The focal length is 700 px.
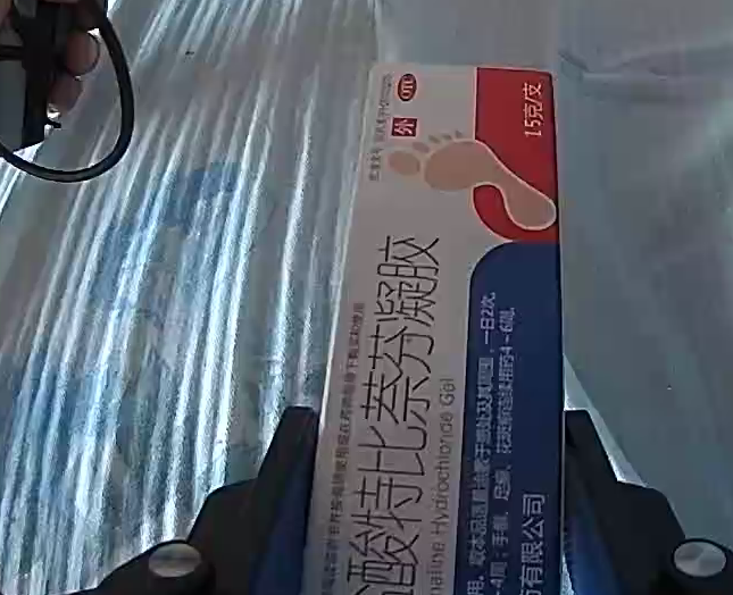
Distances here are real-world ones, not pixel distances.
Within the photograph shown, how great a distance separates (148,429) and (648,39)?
0.246 meters

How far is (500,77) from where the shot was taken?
0.139 m

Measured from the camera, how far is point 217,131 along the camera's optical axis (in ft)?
0.932

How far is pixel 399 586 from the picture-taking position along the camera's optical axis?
0.099 m

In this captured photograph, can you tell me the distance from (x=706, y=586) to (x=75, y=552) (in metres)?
0.195

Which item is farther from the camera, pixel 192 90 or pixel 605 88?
pixel 192 90

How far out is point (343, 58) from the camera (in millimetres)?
292

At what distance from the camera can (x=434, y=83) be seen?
0.140 metres

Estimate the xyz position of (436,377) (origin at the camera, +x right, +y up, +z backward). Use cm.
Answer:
(1.1, -1.3, -11.4)

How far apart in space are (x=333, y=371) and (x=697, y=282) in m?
0.142

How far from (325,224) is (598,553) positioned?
0.179m

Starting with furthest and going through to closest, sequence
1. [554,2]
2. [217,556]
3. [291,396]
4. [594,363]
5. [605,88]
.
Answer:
[554,2] → [605,88] → [291,396] → [594,363] → [217,556]

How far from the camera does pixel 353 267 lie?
12.3cm

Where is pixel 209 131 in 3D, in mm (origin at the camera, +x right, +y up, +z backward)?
(-67, 69, -285)

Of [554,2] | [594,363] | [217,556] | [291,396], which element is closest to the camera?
[217,556]

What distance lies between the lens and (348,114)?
273 millimetres

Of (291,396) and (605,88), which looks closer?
(291,396)

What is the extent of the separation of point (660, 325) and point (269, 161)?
157 mm

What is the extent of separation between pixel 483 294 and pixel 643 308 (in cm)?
10.6

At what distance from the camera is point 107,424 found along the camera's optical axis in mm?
225

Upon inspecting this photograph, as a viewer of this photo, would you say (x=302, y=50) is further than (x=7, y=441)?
Yes

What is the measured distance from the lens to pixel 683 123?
236mm

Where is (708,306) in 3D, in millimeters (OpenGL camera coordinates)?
(106, -4, -200)
